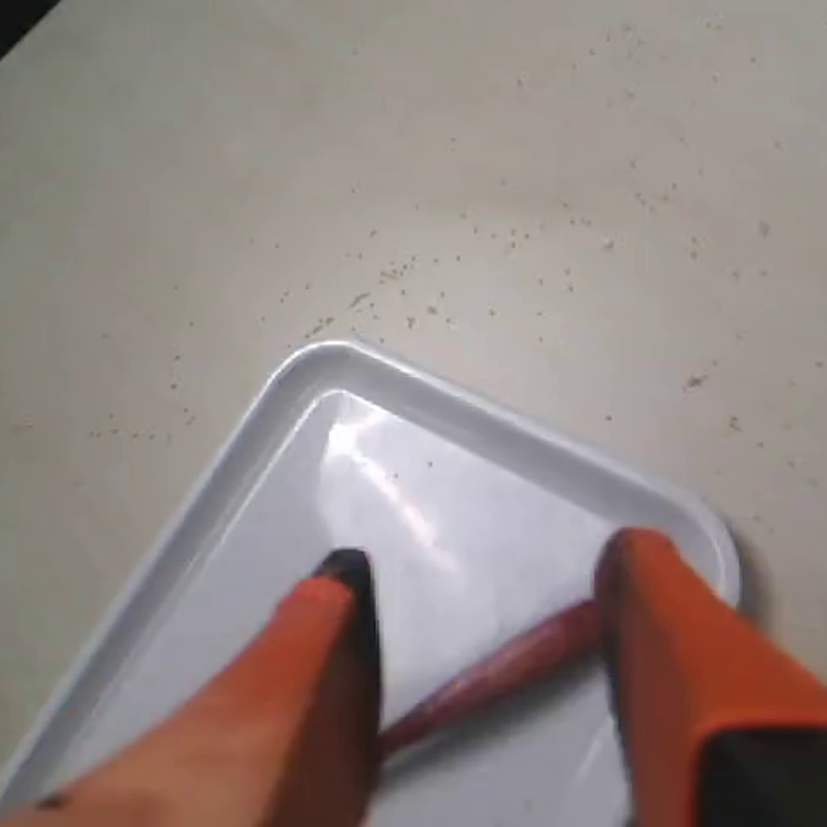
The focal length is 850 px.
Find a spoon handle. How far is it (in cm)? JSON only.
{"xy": [507, 677], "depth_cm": 24.8}
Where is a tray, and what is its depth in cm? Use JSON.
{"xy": [436, 502], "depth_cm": 30.0}
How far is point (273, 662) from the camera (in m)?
0.085
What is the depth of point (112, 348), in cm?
40.5
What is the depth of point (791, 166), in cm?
30.3
